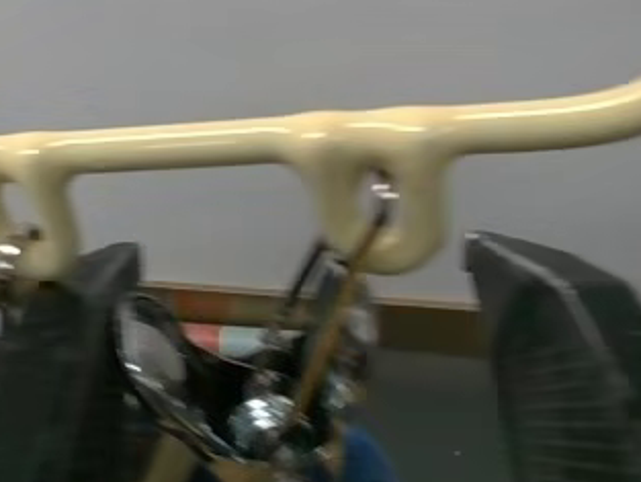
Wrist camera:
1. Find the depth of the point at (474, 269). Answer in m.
Around 0.107 metres.
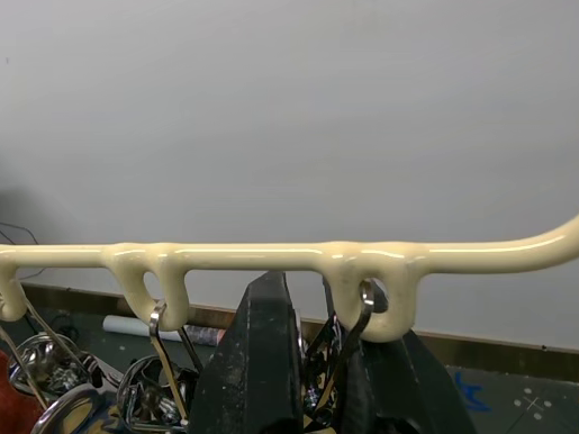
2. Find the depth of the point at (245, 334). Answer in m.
Around 0.073 metres.
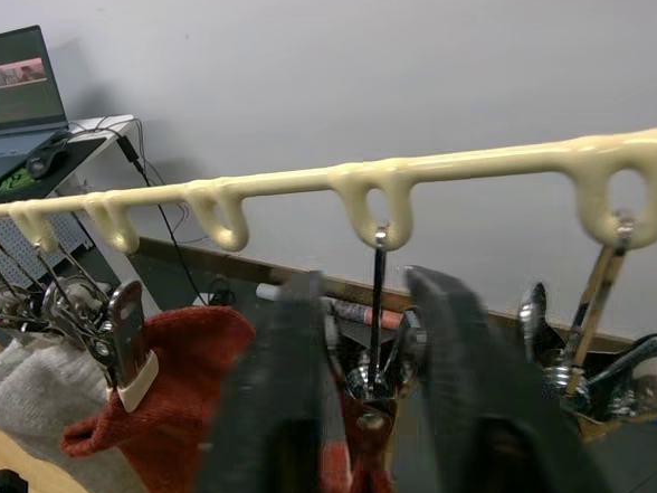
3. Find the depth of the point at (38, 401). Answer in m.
Around 0.173 metres.
